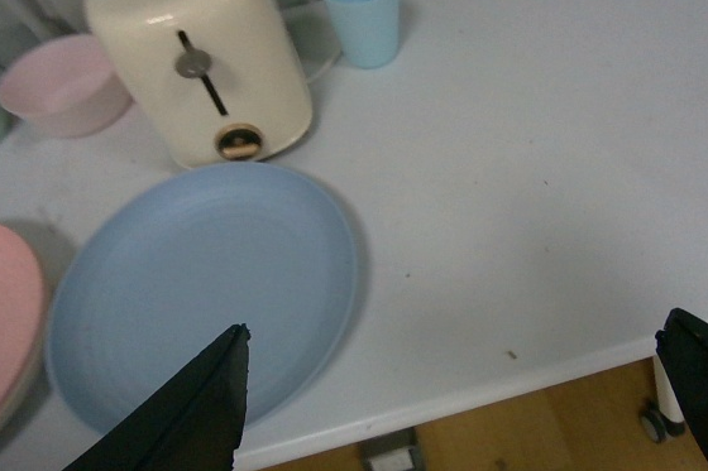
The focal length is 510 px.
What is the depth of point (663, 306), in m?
0.347
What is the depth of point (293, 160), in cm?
45.9
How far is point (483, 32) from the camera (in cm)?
54.1
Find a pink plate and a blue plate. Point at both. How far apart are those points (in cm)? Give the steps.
Pink plate: pixel (17, 289), depth ≈ 39.5 cm
Blue plate: pixel (228, 245), depth ≈ 40.8 cm
Difference across the image ≈ 16.8 cm
Depth difference = 40.8 - 39.5 = 1.3 cm
Total distance = √(difference across the image² + depth difference²) = √(16.8² + 1.3²) = 16.9 cm
